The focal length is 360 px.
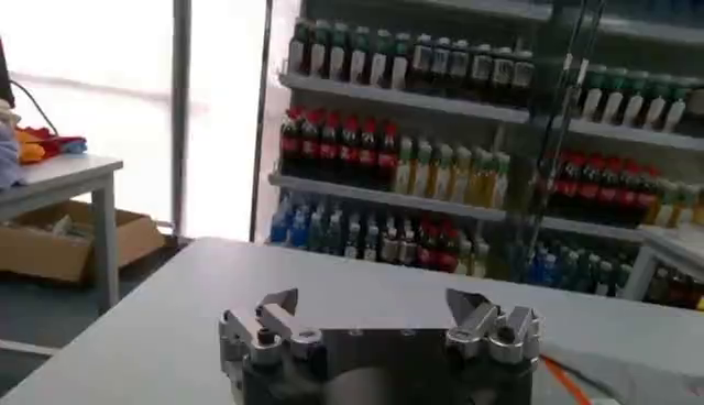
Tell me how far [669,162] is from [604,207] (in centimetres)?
58.7

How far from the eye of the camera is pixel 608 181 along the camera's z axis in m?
1.32

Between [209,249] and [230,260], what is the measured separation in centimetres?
4.7

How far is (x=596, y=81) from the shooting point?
1.26 metres

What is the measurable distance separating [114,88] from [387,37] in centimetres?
159.2

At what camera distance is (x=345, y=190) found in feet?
4.35

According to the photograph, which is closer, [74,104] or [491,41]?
[491,41]

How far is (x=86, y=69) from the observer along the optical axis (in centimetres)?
195.2

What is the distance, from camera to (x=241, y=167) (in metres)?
2.02

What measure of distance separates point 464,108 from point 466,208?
14.02 inches

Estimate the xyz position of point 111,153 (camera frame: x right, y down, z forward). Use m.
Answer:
(-1.388, -0.308, 2.070)

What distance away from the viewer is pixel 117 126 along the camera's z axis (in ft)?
6.64

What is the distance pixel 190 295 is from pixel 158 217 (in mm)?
1957

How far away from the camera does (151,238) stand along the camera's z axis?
195.9cm

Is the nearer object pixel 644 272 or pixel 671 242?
pixel 671 242

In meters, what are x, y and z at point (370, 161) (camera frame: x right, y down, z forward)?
(0.062, -0.166, 1.318)

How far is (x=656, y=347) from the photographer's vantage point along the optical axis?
48.9 centimetres

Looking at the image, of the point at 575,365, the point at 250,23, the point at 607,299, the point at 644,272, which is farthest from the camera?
the point at 250,23

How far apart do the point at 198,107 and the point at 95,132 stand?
648 millimetres

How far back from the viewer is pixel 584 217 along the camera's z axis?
1.36 m

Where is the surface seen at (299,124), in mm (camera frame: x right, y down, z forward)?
(-195, -301, 1330)

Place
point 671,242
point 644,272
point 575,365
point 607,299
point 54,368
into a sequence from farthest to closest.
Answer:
point 644,272 → point 671,242 → point 607,299 → point 575,365 → point 54,368

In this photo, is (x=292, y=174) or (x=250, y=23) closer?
(x=292, y=174)
